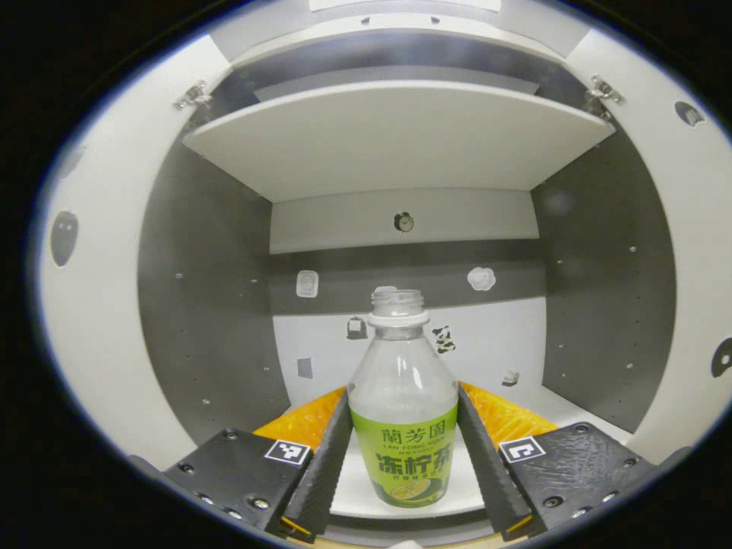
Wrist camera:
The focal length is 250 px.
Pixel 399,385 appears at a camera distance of 10 centimeters.
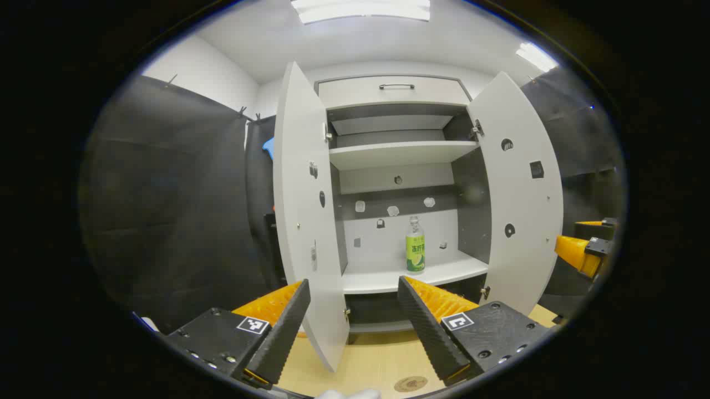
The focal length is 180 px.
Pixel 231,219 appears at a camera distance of 78 centimeters.
